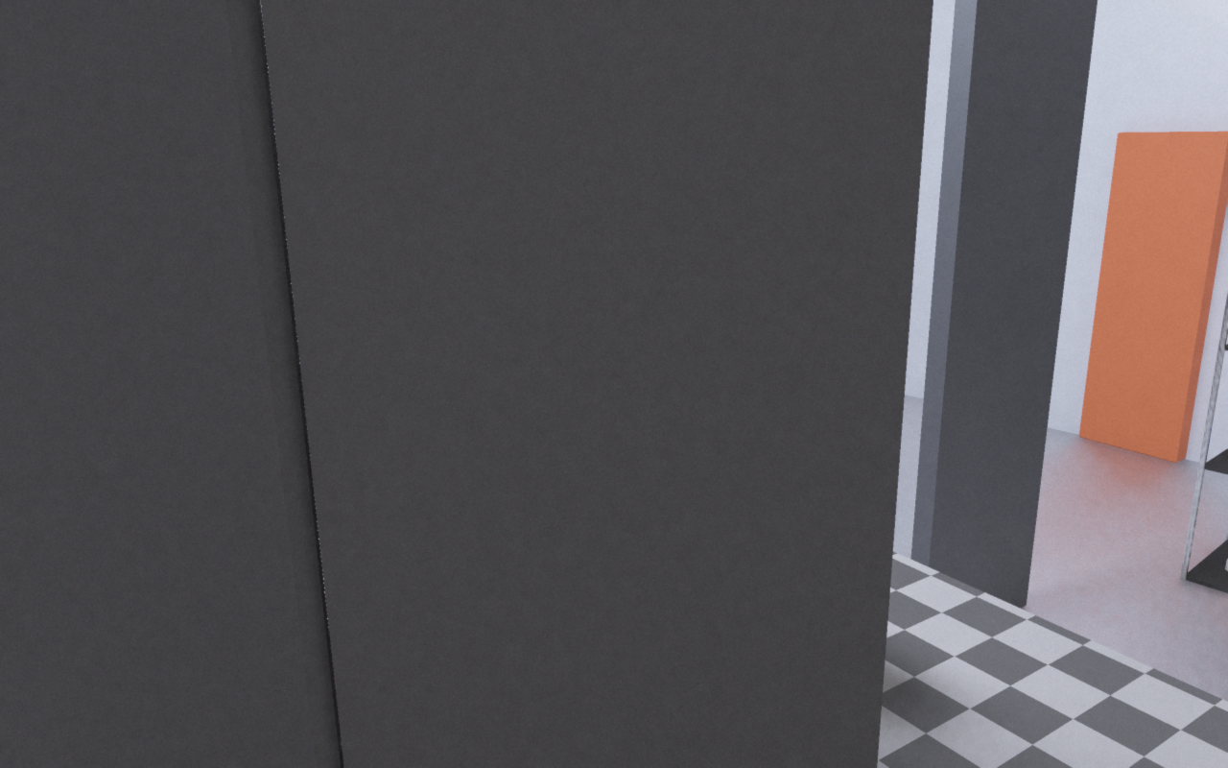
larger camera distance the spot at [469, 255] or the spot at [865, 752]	the spot at [865, 752]
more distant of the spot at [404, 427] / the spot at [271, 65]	the spot at [404, 427]
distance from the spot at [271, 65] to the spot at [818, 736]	377 millimetres
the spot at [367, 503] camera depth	338 millimetres
